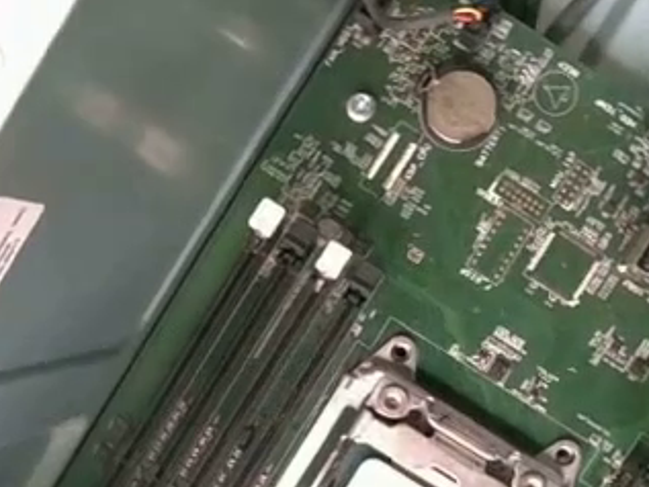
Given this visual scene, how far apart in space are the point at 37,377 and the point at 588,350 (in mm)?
147

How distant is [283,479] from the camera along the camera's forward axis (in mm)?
232

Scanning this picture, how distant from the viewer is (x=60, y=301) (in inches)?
6.55

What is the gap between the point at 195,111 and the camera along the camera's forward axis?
0.583ft

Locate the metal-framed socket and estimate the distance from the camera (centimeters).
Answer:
(459, 434), 22.3 centimeters

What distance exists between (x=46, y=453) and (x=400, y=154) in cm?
13.1

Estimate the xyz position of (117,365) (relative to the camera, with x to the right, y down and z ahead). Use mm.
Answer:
(-57, 34, 230)

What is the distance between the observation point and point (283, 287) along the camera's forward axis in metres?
0.231

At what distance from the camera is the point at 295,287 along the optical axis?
0.231m

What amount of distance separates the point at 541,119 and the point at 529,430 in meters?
0.090

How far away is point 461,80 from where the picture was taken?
228 mm

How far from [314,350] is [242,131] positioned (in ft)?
0.206

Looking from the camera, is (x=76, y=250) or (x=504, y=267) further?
(x=504, y=267)

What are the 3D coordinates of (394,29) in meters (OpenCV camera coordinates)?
(0.019, -0.057, 0.225)

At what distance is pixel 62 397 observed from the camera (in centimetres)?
20.2

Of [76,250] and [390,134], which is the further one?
[390,134]

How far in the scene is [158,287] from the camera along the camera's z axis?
0.228 meters

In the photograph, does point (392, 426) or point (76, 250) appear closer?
point (76, 250)
